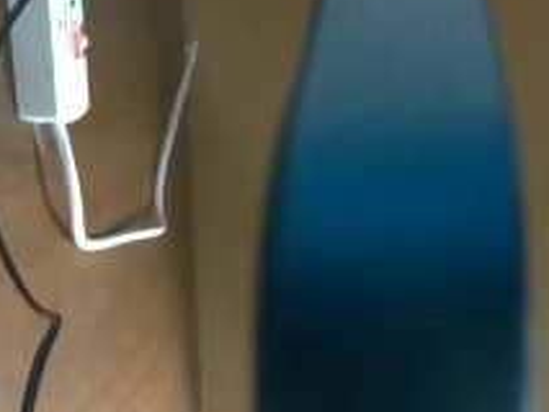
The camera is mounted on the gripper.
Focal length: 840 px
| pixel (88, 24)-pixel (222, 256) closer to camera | pixel (88, 24) |
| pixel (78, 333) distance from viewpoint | 626 millimeters |
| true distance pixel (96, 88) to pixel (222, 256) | 329 millimeters |
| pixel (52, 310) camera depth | 580 millimeters |
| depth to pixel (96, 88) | 661 millimeters |
